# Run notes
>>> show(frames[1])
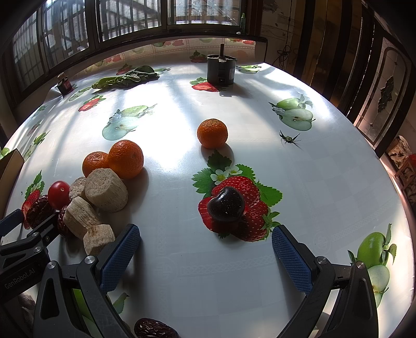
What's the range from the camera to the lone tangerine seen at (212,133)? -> 148 mm.
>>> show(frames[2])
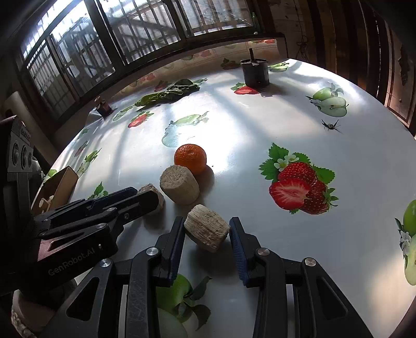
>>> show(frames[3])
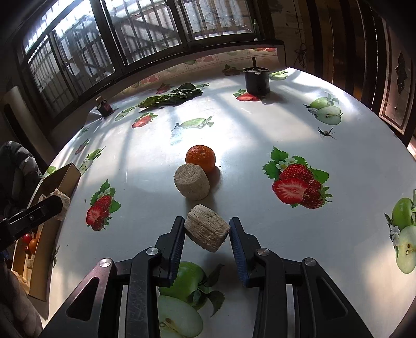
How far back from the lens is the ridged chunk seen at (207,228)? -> That's 103 mm.
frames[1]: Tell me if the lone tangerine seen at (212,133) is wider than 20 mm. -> yes
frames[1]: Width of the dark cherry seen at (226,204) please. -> Somewhere near 25 mm.
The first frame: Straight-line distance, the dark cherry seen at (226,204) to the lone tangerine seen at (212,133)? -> Straight line: 74 mm.
